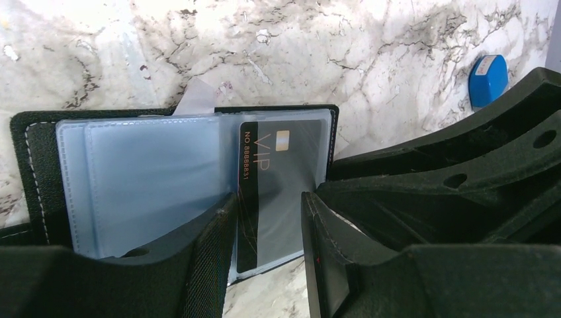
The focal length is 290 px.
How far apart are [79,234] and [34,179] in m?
0.025

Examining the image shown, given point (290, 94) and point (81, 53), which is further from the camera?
point (290, 94)

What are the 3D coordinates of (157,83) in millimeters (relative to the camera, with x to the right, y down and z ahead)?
(-54, -34, 122)

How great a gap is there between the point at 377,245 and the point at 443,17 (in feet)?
0.808

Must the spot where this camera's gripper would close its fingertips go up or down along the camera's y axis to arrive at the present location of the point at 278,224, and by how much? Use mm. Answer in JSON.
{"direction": "down", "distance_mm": 19}

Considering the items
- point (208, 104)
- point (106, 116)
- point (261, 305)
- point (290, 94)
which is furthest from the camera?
point (261, 305)

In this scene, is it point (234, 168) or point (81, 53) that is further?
point (234, 168)

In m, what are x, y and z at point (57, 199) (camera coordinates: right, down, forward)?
(-0.084, 0.014, 0.106)

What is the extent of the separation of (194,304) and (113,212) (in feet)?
0.211

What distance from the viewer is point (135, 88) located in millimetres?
117

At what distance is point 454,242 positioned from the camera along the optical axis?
5.44 inches

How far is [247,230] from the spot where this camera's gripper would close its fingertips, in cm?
2.5

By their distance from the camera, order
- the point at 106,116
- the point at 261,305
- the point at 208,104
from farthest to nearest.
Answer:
the point at 261,305
the point at 208,104
the point at 106,116

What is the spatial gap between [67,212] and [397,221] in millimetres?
150

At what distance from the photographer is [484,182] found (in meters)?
0.112

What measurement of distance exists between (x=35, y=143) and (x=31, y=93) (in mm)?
17

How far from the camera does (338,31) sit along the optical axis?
0.176 m

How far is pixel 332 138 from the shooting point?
0.616 feet

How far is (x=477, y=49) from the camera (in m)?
0.296

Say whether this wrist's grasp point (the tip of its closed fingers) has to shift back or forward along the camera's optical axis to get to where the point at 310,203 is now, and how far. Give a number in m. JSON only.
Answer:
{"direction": "back", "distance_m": 0.026}

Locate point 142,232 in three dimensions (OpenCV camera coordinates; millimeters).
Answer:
(-61, 30, 124)

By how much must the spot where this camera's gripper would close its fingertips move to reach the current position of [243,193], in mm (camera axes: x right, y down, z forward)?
(-14, -3, 1)

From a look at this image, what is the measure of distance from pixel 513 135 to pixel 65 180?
0.194m

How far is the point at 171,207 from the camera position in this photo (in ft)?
0.426

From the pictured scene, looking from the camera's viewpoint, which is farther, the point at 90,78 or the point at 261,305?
the point at 261,305

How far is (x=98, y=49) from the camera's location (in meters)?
0.107

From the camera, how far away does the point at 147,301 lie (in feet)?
0.177
